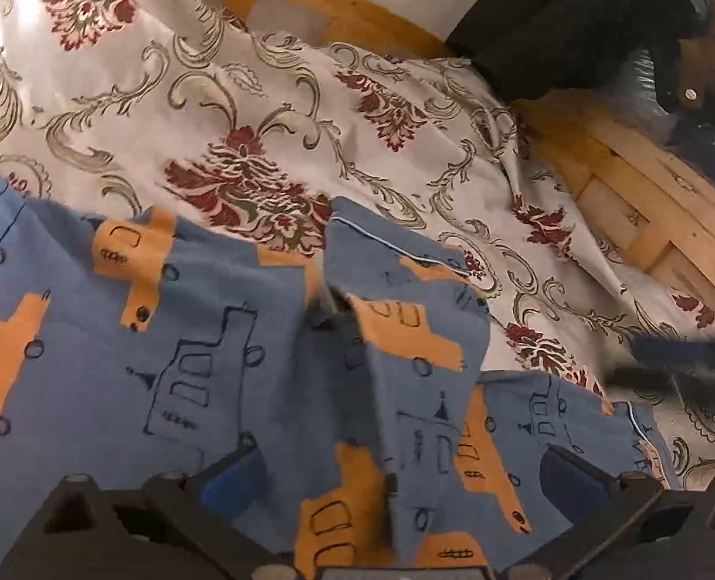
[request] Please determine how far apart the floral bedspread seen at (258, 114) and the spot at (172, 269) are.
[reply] around 23.9 cm
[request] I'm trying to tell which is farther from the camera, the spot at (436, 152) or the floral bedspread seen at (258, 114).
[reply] the spot at (436, 152)
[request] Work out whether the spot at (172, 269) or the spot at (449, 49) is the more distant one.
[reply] the spot at (449, 49)
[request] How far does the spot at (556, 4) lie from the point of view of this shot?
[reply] around 51.5 cm
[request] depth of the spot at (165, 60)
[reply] around 33.0 cm
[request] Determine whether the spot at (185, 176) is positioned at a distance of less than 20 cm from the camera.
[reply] no
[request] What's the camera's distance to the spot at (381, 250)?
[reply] around 31.8 cm
